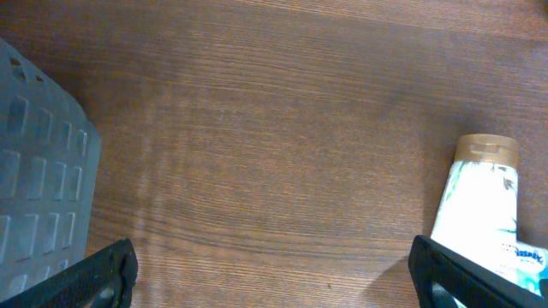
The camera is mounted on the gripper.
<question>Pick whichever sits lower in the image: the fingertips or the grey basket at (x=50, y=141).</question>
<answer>the fingertips</answer>
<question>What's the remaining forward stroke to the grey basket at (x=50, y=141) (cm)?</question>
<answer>11.2</answer>
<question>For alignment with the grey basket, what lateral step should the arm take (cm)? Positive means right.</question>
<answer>-16.3</answer>
